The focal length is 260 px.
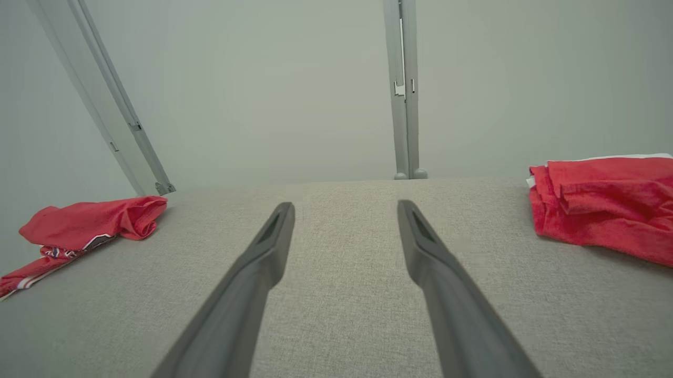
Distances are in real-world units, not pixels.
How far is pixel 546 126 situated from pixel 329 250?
65.2 centimetres

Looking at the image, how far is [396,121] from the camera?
2.340ft

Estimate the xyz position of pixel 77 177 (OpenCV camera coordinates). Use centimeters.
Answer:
(-81.4, -3.1, 78.2)

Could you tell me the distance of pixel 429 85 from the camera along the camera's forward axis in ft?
2.161

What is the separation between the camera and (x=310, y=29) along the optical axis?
2.148 feet

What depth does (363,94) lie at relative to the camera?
699mm

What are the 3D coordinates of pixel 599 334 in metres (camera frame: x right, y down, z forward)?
(0.203, 0.114, 0.190)

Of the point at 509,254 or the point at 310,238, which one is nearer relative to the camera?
the point at 509,254

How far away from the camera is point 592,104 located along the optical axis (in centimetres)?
58.4

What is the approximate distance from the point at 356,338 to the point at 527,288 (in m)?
0.162

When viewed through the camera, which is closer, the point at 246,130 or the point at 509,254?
the point at 509,254

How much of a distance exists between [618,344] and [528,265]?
8.6 centimetres

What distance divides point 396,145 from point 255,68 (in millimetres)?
458

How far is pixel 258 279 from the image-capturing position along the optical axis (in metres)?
0.072

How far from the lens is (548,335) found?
0.648 feet

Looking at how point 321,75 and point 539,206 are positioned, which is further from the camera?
point 321,75

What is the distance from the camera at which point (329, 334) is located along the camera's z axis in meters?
0.230
